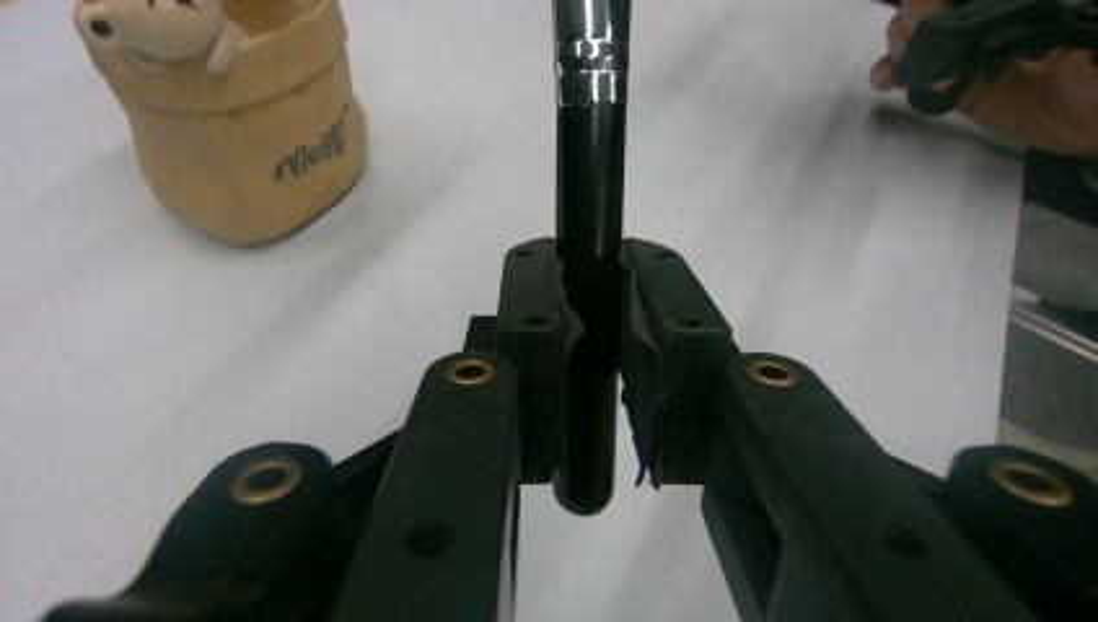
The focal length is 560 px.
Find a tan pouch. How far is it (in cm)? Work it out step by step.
Position in the image: (249, 136)
Opposite edges: (135, 145), (352, 97)
Apparent size = √((352 - 135)² + (145 - 97)²) = 222 px
True size ≈ 7.6 cm
Distance from the camera = focal length · true size / apparent size = 560 · 7.6 / 222 = 19.2 cm
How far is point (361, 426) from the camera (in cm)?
18.6
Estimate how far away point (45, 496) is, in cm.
16.4
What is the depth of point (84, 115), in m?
0.256
